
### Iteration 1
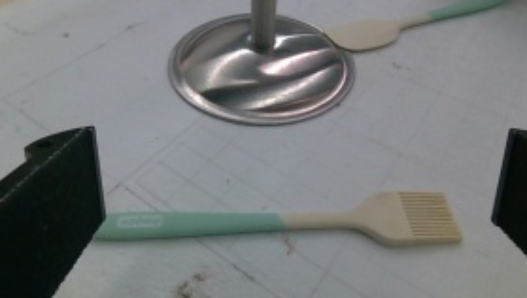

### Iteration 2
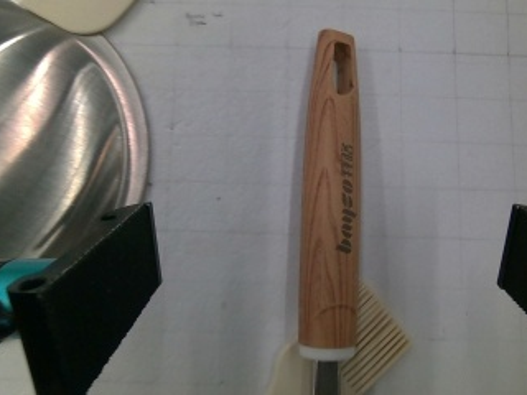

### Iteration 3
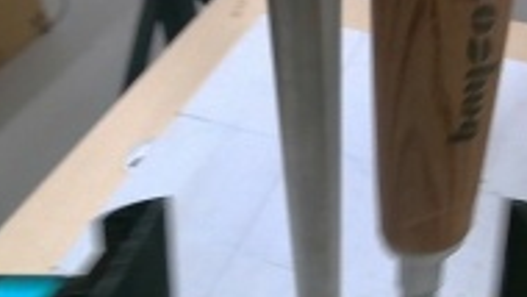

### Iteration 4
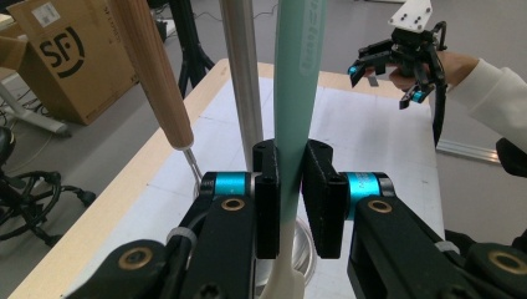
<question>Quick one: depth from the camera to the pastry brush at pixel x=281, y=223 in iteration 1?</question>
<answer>Close to 223 mm.</answer>
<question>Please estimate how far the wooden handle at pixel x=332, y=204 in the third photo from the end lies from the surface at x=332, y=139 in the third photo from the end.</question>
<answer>I'd say 24 mm.</answer>
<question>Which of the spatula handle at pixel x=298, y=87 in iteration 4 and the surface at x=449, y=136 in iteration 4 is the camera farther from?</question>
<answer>Looks like the surface at x=449, y=136 in iteration 4.</answer>
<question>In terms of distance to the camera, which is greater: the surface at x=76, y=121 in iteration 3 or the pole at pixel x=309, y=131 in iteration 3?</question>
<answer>It's the surface at x=76, y=121 in iteration 3.</answer>
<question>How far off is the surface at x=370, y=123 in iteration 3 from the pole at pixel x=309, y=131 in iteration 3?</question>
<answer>About 408 mm apart.</answer>
